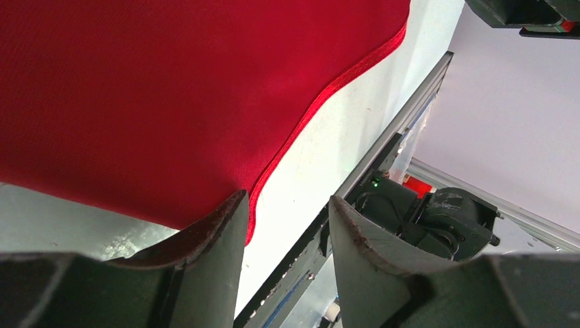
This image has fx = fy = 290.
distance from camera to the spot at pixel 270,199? 19.6 cm
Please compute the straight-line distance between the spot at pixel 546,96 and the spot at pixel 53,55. 62.3 cm
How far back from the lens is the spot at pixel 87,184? 8.5 cm
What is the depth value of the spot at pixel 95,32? 6.9 cm
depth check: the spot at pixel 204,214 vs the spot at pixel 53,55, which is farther the spot at pixel 204,214
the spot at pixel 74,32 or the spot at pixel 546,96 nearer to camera the spot at pixel 74,32
